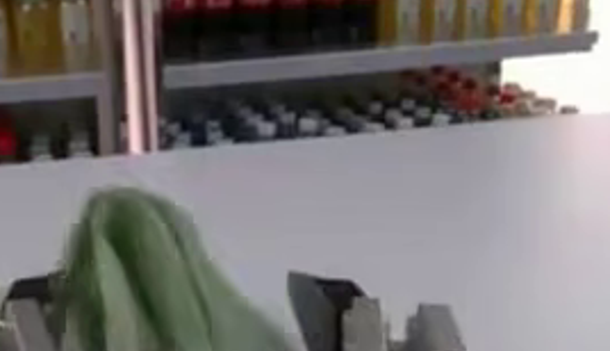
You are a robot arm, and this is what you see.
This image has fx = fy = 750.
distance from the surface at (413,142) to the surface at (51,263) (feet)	1
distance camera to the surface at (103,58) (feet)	4
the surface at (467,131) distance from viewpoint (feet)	2
